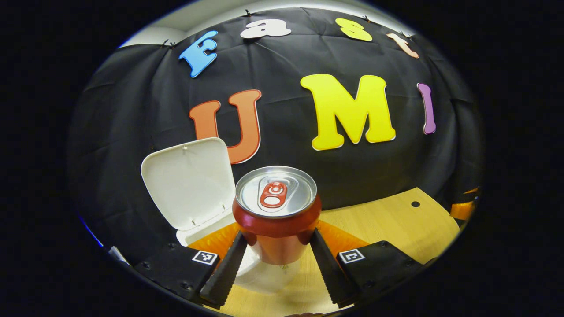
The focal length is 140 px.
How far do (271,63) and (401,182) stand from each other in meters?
0.809

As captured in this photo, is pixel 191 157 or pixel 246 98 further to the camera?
pixel 246 98

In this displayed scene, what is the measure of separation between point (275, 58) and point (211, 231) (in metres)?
0.638

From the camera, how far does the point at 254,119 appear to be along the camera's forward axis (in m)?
0.454

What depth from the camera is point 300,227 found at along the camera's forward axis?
80 mm

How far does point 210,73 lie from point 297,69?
0.364 meters

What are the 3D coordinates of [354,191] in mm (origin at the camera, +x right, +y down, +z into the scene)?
(299, 139, 510)

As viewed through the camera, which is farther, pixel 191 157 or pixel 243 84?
pixel 243 84

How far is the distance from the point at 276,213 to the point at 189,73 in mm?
762

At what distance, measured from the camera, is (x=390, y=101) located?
0.370 meters

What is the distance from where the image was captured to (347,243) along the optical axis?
81 mm

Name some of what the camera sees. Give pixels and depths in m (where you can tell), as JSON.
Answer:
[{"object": "white desktop bin", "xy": [260, 275]}, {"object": "red pop can", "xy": [276, 215], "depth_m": 0.076}]

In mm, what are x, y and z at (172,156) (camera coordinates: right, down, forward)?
(-186, -9, 188)

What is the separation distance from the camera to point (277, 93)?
1.395 feet

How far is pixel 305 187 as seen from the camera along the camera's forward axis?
94 millimetres

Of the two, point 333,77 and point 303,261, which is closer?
point 303,261

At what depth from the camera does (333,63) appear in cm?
36.3

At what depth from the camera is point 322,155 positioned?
45.3cm
